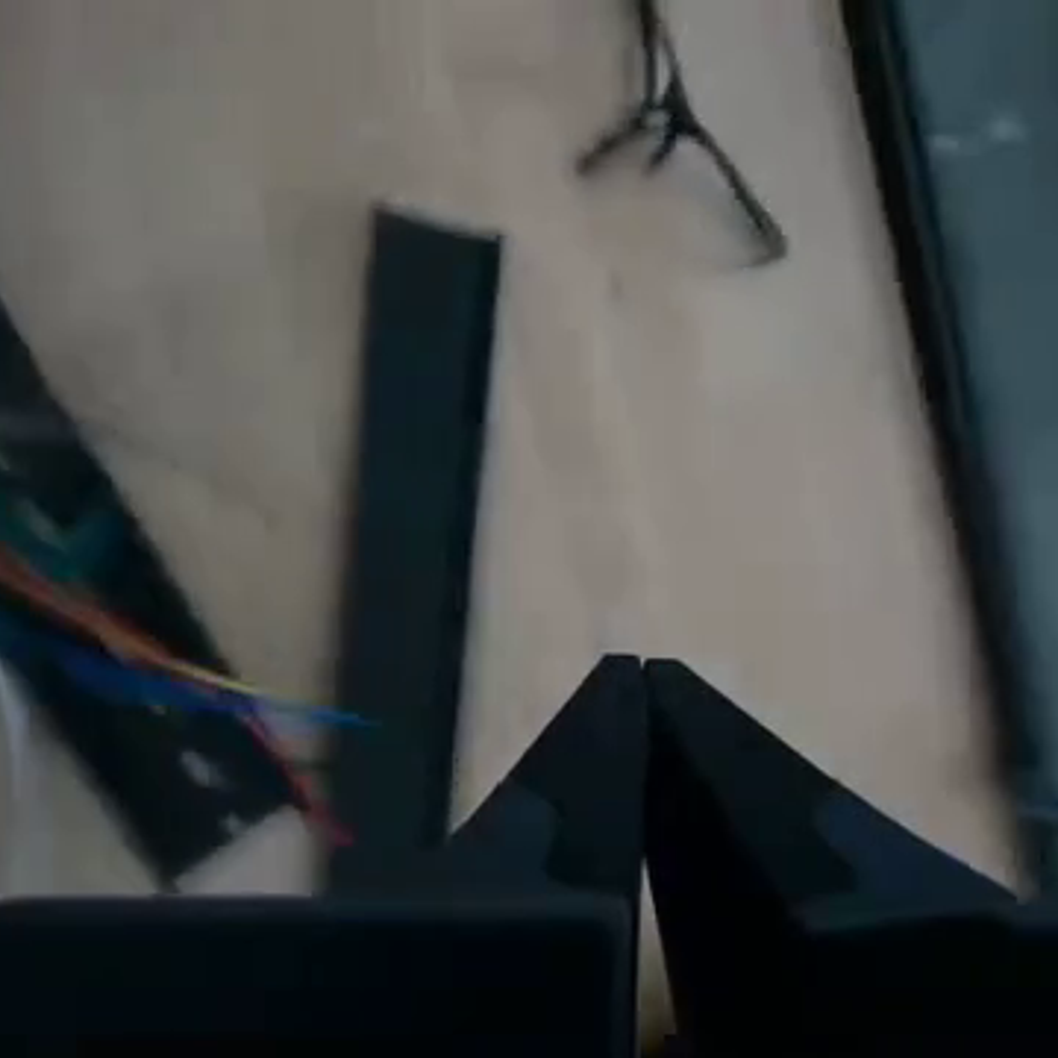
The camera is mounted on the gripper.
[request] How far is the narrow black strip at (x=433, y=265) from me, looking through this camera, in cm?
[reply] 36.9 centimeters
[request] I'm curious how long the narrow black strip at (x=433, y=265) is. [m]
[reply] 0.247 meters
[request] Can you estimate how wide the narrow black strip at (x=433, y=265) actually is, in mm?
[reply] 47 millimeters
